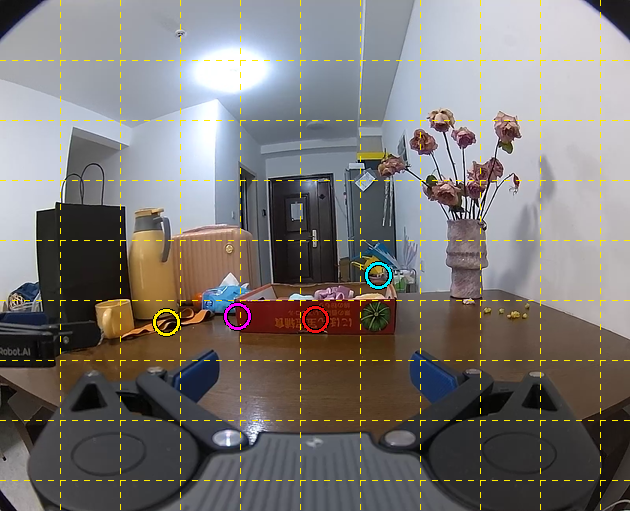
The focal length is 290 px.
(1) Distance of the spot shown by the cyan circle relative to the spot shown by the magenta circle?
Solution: Somewhere around 2.42 m.
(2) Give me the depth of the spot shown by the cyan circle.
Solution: The spot shown by the cyan circle sits about 2.88 m away.
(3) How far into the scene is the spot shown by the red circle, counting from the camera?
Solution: Its depth is about 0.57 m.
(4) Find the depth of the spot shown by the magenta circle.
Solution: The camera is 0.60 m from the spot shown by the magenta circle.
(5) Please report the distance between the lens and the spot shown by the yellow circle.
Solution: 0.64 m from the camera.
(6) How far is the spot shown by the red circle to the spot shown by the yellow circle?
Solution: ~0.37 m
